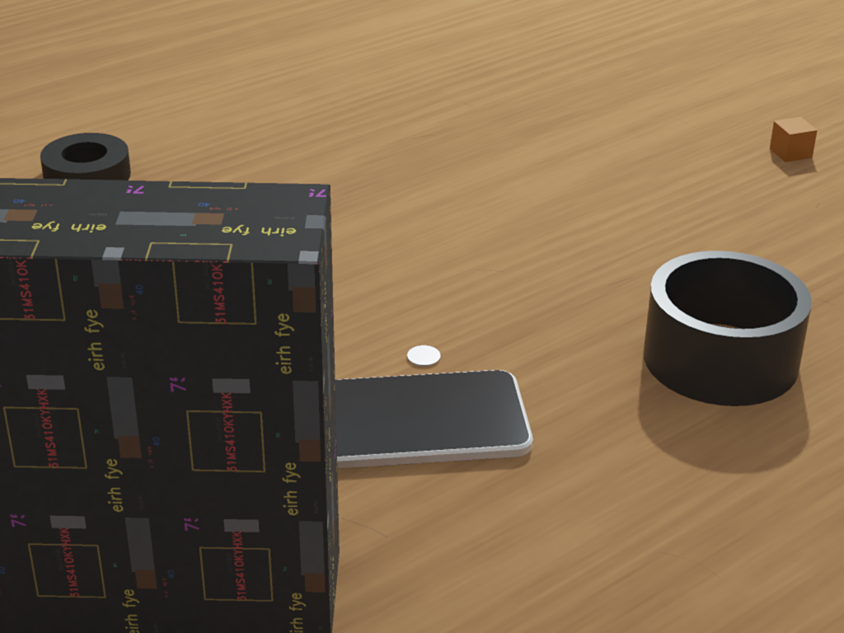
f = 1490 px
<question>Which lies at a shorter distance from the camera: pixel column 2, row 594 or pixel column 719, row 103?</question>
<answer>pixel column 2, row 594</answer>
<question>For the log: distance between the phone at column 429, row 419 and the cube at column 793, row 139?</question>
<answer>42.0 centimetres</answer>
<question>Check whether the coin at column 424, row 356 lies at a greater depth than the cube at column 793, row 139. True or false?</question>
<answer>false</answer>
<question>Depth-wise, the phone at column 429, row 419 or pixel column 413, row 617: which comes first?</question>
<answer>pixel column 413, row 617</answer>
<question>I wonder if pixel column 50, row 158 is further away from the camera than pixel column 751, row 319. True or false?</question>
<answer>true</answer>
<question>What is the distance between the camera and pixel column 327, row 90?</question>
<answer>119.1 centimetres</answer>
